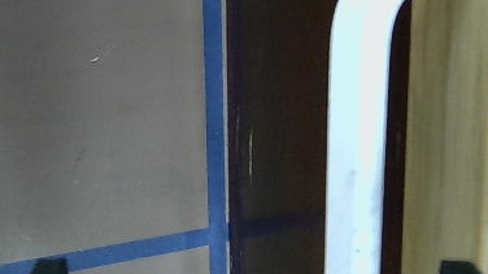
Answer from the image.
If the photo were a map with north at the top, would the pale round-ended wooden strip at 460,92 be south of the white bent bar at 356,156?
Options: no | yes
-> no
Would tapping the pale round-ended wooden strip at 460,92 from the right move it closer to the middle of the image?
Options: no | yes
-> yes
In a vertically flipped version of this photo, is the white bent bar at 356,156 on the left or right?
Options: right | left
-> right
If x-coordinates increased from the right edge toward the left edge, would the white bent bar at 356,156 have a lower x-coordinate than the pale round-ended wooden strip at 460,92?
Options: no | yes
-> no
